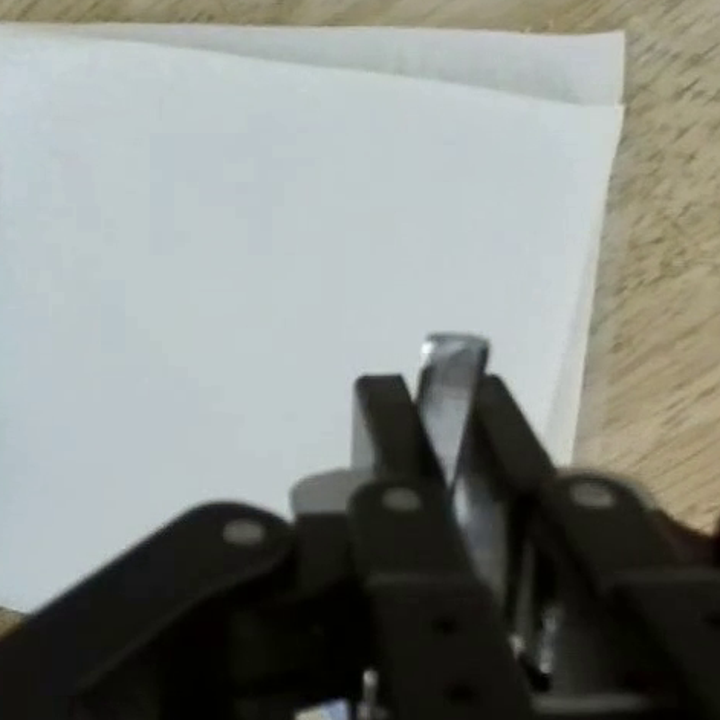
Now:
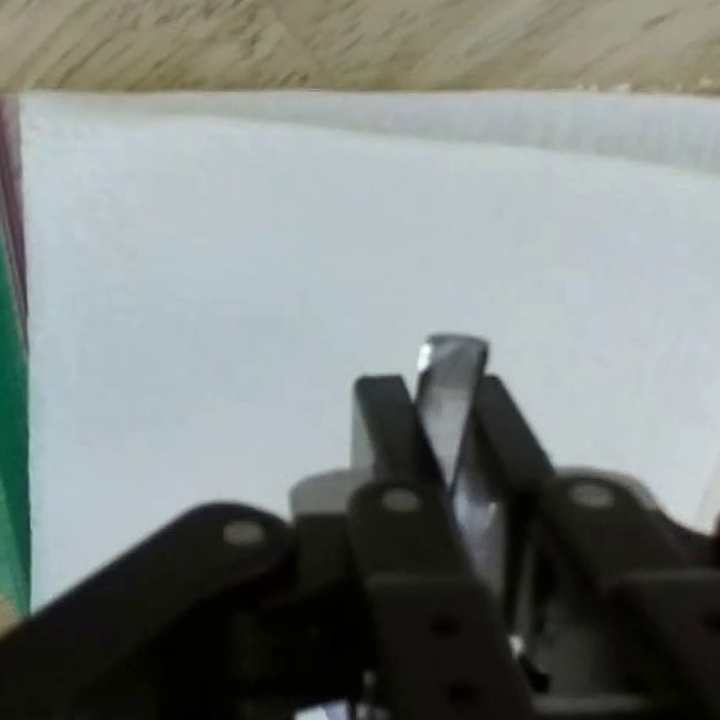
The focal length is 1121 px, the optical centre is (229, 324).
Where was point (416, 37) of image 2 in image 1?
out of view
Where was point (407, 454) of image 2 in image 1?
on the gripper
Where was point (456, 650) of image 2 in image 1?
on the gripper
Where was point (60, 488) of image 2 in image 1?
[8, 380]
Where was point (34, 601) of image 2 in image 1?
out of view
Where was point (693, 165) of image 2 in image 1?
[518, 92]
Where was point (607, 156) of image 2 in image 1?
[450, 83]
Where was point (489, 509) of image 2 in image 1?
on the gripper
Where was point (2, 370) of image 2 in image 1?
out of view
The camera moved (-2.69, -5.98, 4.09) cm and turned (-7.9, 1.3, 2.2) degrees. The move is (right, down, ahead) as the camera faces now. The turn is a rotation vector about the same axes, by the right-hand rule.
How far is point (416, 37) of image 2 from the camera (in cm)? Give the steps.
Same point in image 1: out of view, so can't triangulate
Depth ≈ 19.7 cm
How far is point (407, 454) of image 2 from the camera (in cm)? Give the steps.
Same point in image 1: it moves with the camera, so can't triangulate
Depth ≈ 14.1 cm
